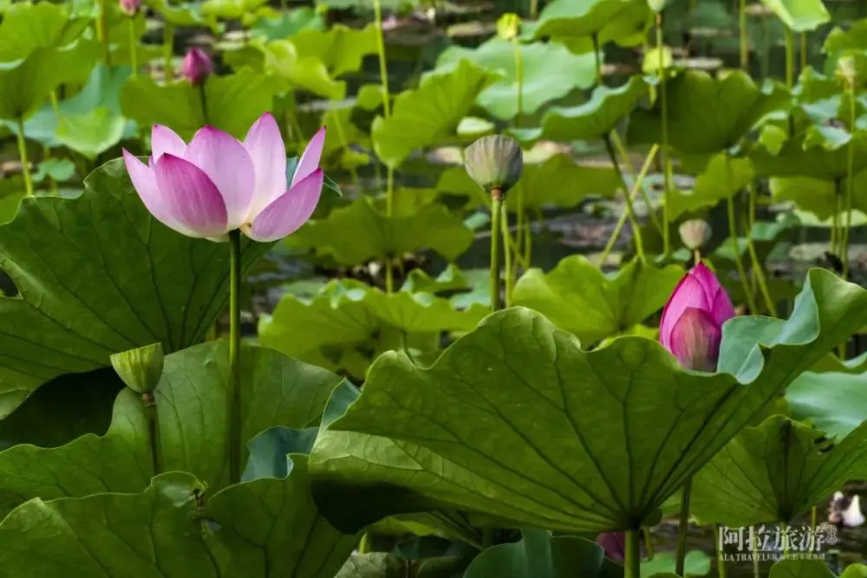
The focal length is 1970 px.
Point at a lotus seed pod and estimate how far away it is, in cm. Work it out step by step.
Location: (494, 163)
Endpoints: (475, 141), (513, 185)
Size in pixels = √((513 - 475)² + (185 - 141)²) = 58 px
Physical size ≈ 6.9 cm
Depth = focal length × physical size / size in pixels = 1970 × 6.9 / 58 = 234.4 cm
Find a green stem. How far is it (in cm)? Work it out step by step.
Location: (234, 357)
Endpoints: (234, 482), (236, 229)
Size in pixels = √((236 - 234)² + (482 - 229)²) = 253 px
Physical size ≈ 26.2 cm
Depth = focal length × physical size / size in pixels = 1970 × 26.2 / 253 = 204.0 cm
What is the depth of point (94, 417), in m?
2.295
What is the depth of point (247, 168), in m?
2.043
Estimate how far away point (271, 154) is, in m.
2.065
